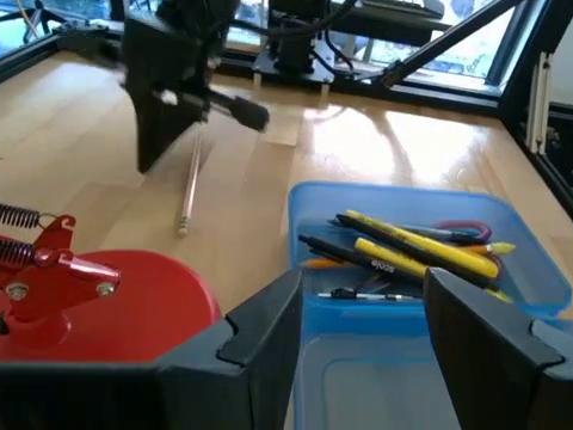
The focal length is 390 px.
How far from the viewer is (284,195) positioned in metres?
0.403

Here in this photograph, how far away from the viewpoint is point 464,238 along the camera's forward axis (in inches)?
13.56

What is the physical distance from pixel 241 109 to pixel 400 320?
224 millimetres

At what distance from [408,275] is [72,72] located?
1.785ft

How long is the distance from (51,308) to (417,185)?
1.220 feet

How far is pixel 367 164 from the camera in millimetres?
468

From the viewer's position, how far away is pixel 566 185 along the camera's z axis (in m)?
0.472

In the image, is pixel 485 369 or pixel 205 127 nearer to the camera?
pixel 485 369

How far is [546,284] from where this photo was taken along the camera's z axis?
0.993 feet

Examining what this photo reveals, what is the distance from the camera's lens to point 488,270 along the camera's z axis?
12.15 inches

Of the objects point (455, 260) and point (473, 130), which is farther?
point (473, 130)

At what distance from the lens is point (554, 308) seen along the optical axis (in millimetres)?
268

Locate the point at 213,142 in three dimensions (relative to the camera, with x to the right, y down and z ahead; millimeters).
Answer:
(-86, -85, 467)

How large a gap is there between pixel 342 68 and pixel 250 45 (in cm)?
17.9

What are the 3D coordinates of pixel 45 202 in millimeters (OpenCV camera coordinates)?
(-210, -11, 357)

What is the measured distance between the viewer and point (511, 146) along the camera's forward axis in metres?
0.555

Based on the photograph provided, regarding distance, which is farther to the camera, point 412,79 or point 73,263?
point 412,79

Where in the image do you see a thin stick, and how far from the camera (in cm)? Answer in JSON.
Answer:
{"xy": [190, 188], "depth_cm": 39.2}
